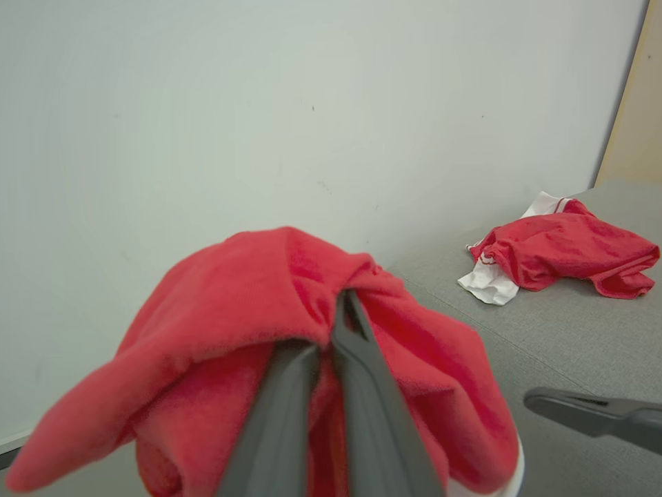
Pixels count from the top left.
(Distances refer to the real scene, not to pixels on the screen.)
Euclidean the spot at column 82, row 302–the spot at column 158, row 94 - 39 centimeters
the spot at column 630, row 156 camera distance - 126 centimeters
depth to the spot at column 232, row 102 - 62 centimeters
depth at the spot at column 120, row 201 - 57 centimeters
